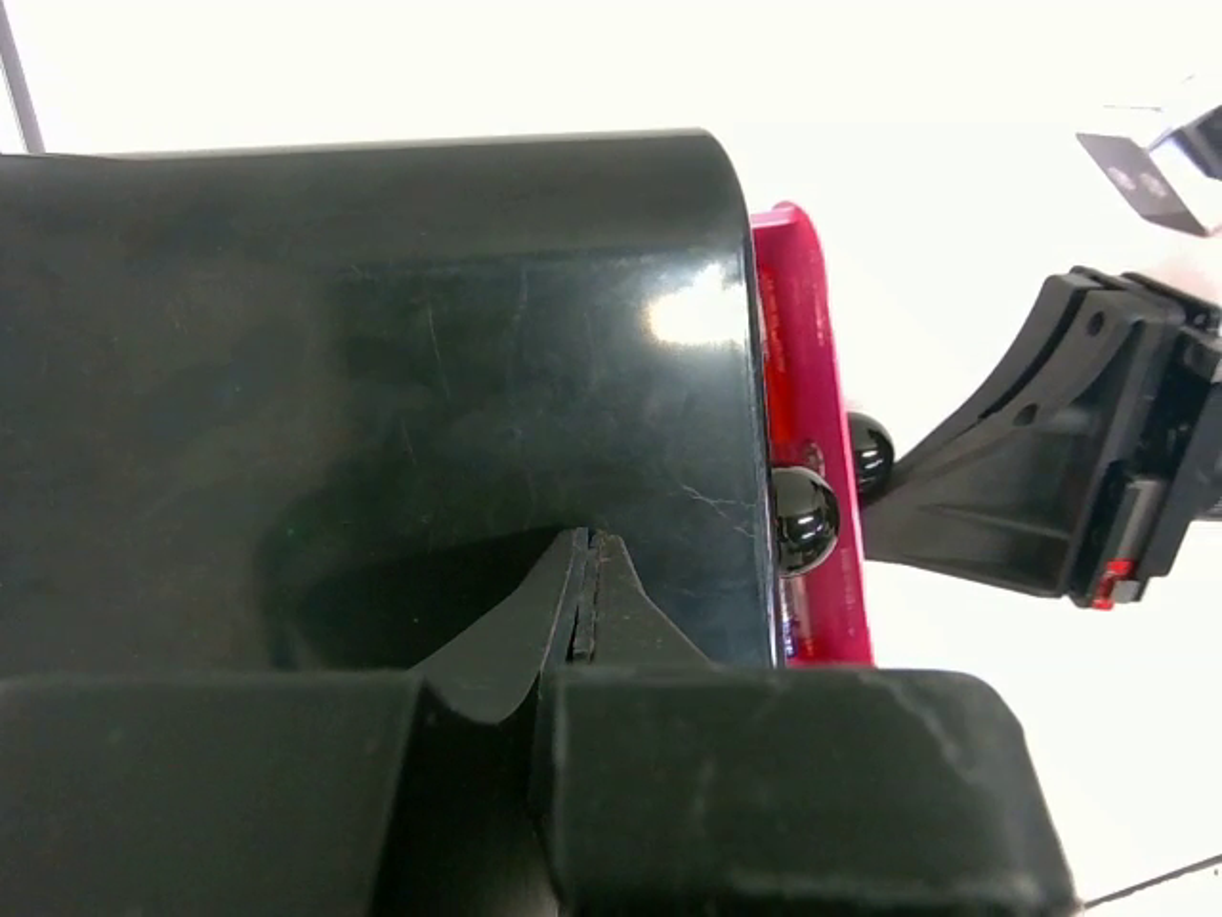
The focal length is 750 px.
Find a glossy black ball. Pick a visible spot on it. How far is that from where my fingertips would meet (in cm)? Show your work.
Where the fingertips would meet: pixel (584, 552), depth ≈ 14.9 cm
Glossy black ball: pixel (808, 507), depth ≈ 19.1 cm
Ahead = object depth − fingertip depth = 19.1 − 14.9 = 4.2 cm
Right of the fingertips ≈ 5.5 cm
Down from the fingertips ≈ -0.6 cm
Distance = √(ahead² + right² + down²) = √(4.2² + 5.5² + (-0.6)²) = 6.9 cm
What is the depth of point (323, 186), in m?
0.136
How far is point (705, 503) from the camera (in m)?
0.153
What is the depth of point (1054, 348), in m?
0.242
